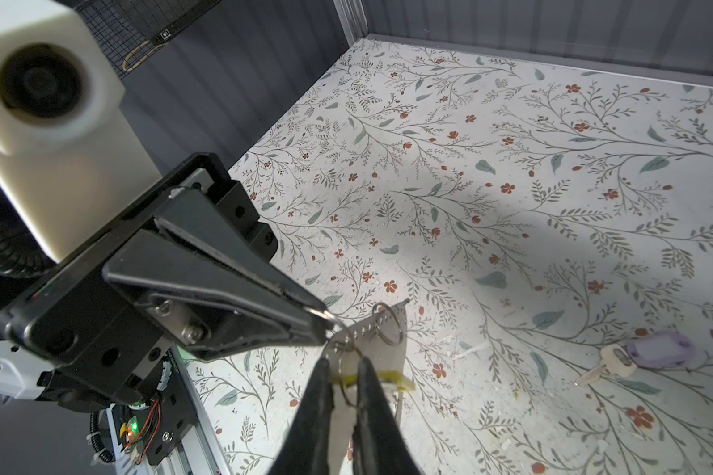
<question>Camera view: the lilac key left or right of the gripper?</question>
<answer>Right</answer>
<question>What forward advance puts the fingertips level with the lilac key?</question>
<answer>12.5 cm</answer>
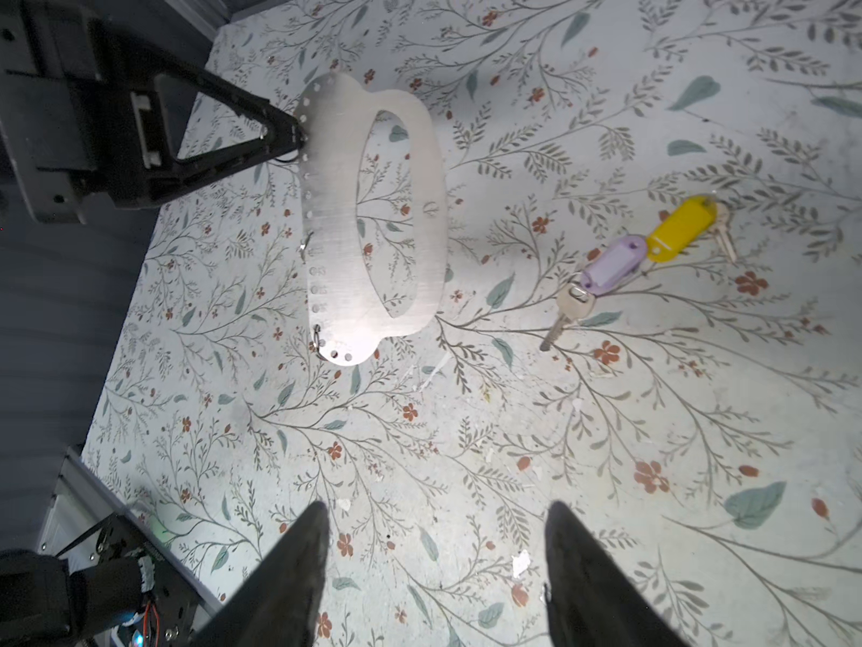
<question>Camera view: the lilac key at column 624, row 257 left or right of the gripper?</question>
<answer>Right</answer>
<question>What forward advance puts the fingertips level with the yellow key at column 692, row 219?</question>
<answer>17.8 cm</answer>
